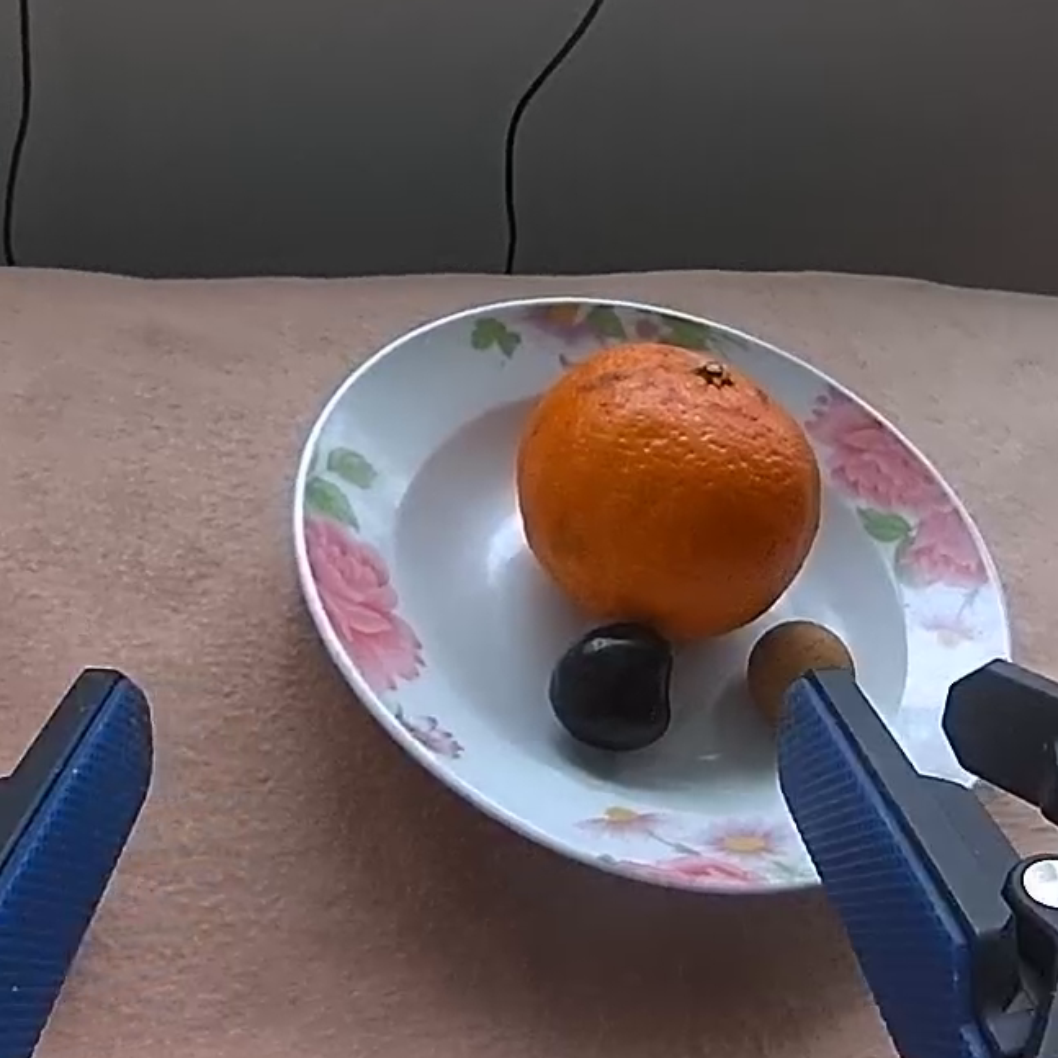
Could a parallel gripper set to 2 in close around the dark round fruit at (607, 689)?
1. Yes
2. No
1
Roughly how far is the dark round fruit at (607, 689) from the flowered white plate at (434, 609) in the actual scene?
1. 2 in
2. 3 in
1
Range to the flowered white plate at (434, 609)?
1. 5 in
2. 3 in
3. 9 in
3
